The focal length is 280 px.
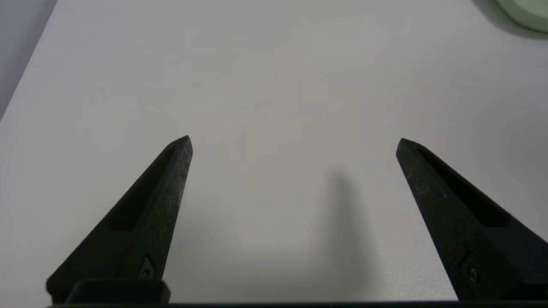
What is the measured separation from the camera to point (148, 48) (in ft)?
0.847

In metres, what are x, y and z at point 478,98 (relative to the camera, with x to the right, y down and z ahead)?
(0.135, -0.038, 0.180)

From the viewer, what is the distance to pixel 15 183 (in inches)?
7.93

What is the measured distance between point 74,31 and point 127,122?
16.5 cm

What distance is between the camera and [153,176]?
93 millimetres

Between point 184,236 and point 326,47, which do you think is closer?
point 184,236

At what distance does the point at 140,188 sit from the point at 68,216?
0.445ft

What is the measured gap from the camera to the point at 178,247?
16.0 centimetres

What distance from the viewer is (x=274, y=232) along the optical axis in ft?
0.515

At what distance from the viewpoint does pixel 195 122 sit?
0.205 m

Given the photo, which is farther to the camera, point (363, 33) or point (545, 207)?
point (363, 33)

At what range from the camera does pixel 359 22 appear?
233mm

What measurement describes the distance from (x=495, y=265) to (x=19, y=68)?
0.393 metres

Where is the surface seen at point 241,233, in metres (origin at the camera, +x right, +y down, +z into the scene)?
(-0.019, 0.045, 0.159)

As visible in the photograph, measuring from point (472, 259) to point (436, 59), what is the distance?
0.173 meters

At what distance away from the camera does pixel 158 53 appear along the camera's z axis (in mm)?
252

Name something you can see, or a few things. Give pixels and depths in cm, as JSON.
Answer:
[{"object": "white bench", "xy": [274, 106], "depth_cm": 20.1}]
